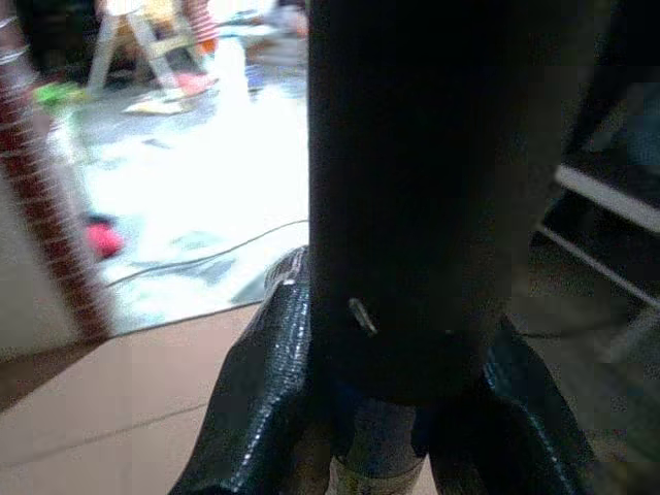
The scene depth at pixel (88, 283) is 99.9cm.
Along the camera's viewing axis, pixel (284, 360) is 5.9cm out.
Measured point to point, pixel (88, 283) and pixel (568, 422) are 112.4cm apart.
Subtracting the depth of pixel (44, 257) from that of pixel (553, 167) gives -87.4cm.
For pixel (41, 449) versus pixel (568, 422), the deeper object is pixel (41, 449).
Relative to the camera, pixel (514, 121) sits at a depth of 5.1cm.
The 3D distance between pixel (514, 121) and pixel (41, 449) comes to 113.2cm.
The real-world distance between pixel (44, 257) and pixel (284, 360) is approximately 107.5cm.
